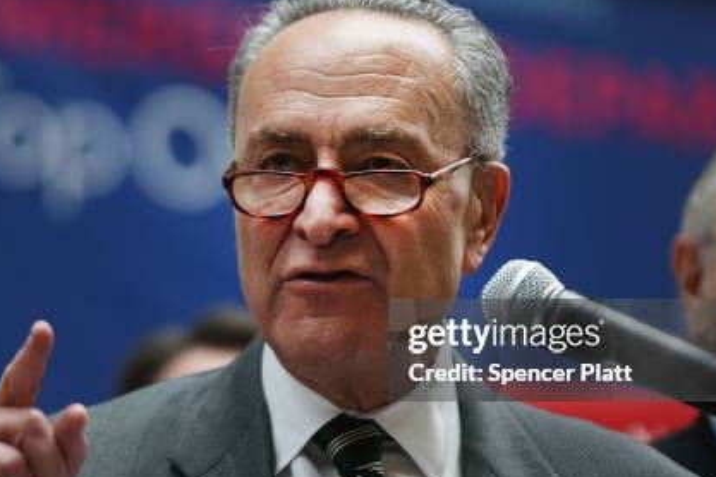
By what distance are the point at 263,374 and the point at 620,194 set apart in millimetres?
6014

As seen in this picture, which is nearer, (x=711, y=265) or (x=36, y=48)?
(x=711, y=265)

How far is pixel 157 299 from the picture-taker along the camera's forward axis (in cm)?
1026

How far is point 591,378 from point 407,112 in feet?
2.43

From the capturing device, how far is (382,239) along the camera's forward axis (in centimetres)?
459

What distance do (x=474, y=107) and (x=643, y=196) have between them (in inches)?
243

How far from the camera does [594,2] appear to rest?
481 inches

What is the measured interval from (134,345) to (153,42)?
920 mm

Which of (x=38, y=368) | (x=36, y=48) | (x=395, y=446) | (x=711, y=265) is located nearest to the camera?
(x=38, y=368)

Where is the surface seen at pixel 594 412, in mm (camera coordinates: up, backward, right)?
(-222, -4616, 301)

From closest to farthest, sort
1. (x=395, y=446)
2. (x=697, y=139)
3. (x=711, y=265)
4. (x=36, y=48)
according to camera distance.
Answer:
1. (x=395, y=446)
2. (x=711, y=265)
3. (x=36, y=48)
4. (x=697, y=139)

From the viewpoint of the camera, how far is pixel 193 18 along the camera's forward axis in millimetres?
10500

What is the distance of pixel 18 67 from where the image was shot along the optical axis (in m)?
9.71

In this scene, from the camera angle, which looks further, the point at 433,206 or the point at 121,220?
the point at 121,220

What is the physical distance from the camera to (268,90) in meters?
4.82

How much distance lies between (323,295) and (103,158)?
5482 millimetres

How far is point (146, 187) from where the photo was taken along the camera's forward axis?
10171mm

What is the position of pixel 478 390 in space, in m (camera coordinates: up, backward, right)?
(-0.18, -4.22, 0.14)

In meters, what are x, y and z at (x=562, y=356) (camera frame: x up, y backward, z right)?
(-0.13, -4.09, 0.23)

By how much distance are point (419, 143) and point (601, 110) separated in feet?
22.9

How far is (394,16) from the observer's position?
16.4ft

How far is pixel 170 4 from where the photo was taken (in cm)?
1044

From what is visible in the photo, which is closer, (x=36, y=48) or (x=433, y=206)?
(x=433, y=206)
